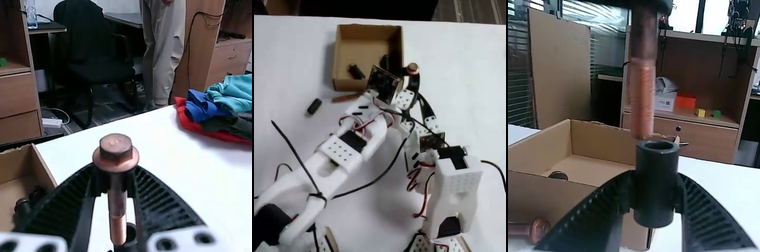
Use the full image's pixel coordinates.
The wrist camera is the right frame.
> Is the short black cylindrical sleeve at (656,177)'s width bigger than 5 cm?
no
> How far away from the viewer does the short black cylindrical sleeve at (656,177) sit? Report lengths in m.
It's about 0.116 m away.
